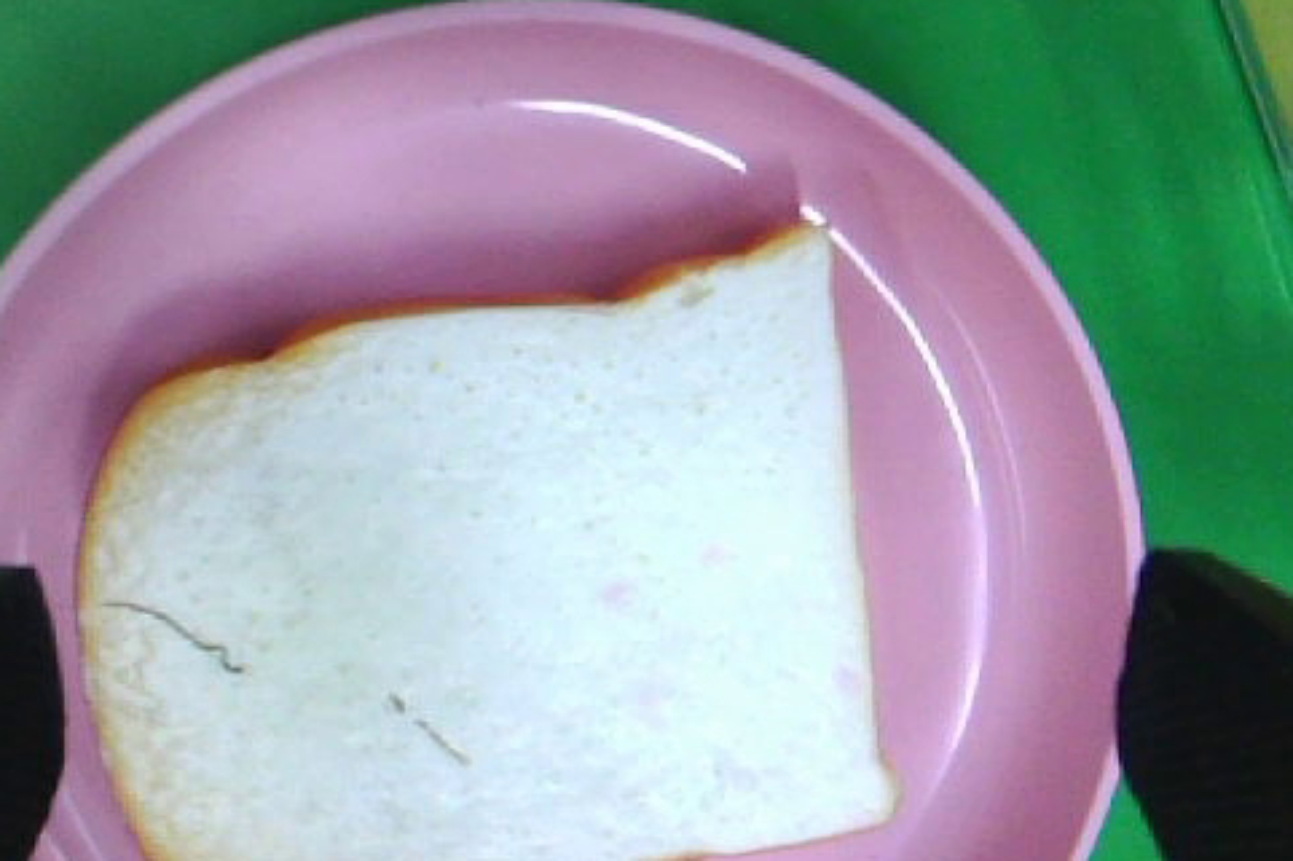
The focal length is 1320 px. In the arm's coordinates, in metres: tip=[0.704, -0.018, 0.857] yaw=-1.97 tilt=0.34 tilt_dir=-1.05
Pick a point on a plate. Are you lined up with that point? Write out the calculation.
Plate: at (484, 148)
Where the gripper would land: (444, 431)
Gap right in the image ≈ 0.009 m
Gap up in the image ≈ 0.048 m
Image right, in the arm's axes = (cos(yaw), sin(yaw)) = (cos(-1.97), sin(-1.97)) = (-0.389, -0.921)
Image up, in the arm's axes = (-sin(yaw), cos(yaw)) = (0.921, -0.389)
Move = gap right × image right + gap up × image up = 0.009 × (-0.389, -0.921) + 0.048 × (0.921, -0.389) = (0.041, -0.027) m
Goal = tip + move = (0.704, -0.018) + (0.041, -0.027) = (0.745, -0.045) m
Length of the move = √(0.041² + (-0.027)²) = 0.049 m
Lined up (within 0.02 m)? 0.049 ≥ 0.02, so no
